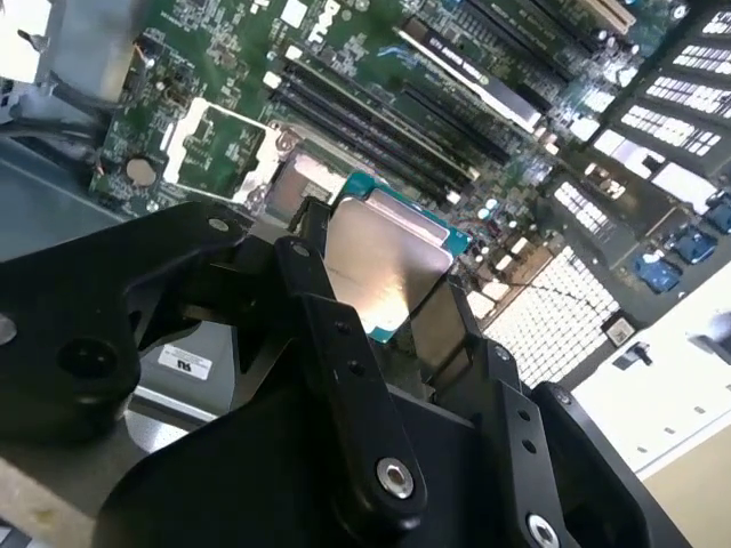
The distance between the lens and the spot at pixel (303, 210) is 142 mm.
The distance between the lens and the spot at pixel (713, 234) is 224 mm.
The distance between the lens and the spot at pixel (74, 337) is 63 mm.
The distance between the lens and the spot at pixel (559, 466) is 102 mm.
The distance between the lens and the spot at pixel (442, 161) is 315 mm.
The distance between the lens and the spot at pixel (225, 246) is 99 mm.
